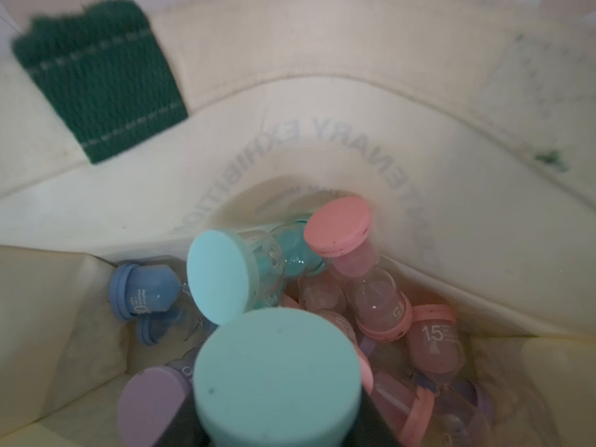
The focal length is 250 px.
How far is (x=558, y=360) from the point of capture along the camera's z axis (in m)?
0.15

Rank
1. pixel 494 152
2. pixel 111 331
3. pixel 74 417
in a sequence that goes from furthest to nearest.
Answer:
pixel 111 331
pixel 74 417
pixel 494 152

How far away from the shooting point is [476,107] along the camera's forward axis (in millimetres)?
79

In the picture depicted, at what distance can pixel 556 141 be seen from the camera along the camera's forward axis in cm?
7.7

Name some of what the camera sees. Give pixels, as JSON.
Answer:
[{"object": "teal-capped hourglass", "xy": [277, 372]}]

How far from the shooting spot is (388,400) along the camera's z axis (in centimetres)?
17.2

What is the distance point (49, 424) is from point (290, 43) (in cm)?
25.2

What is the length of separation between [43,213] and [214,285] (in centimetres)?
7.7

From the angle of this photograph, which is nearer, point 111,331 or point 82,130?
point 82,130

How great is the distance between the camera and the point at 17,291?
0.13 m

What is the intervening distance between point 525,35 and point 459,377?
0.742 ft

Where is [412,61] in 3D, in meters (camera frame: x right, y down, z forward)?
(0.033, -0.045, 0.077)

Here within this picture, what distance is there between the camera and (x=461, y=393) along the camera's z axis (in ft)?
0.66

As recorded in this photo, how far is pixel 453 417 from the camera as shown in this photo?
194mm

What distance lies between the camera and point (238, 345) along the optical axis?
7.4 cm

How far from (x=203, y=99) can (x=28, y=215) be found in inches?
3.54

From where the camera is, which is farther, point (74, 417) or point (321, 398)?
point (74, 417)

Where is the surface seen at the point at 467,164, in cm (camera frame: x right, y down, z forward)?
(5.8, -1.9, 9.2)
